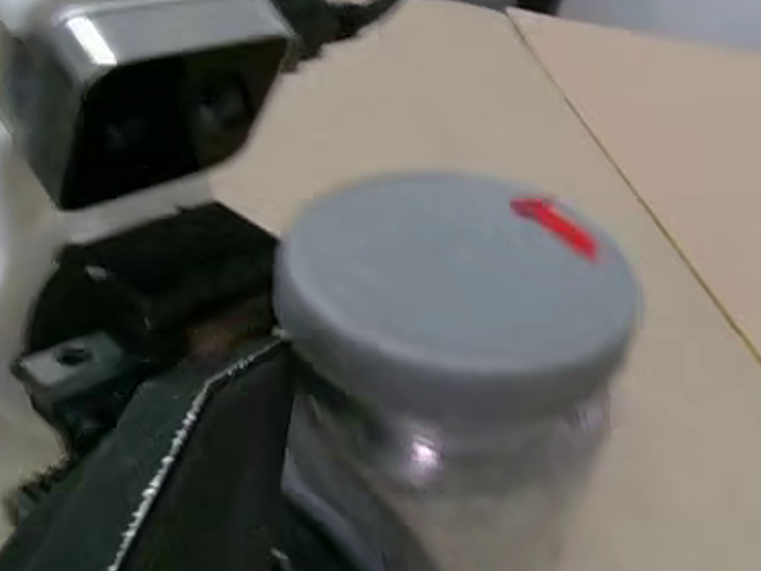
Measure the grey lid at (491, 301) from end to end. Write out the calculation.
Actual size ≈ 4.5 cm
Edge pixels: (277, 282), (636, 314)
Apparent size = √((636 - 277)² + (314 - 282)²) = 360 px
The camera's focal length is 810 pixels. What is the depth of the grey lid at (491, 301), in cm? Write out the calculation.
Distance = focal length × actual size / apparent size = 810 × 4.5 / 360 = 10.1 cm
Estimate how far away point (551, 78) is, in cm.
61.5
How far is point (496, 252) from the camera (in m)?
0.108
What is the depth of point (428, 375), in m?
0.090
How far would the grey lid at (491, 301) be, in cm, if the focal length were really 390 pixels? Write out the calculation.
Distance = focal length × actual size / apparent size = 390 × 4.5 / 360 = 4.9 cm
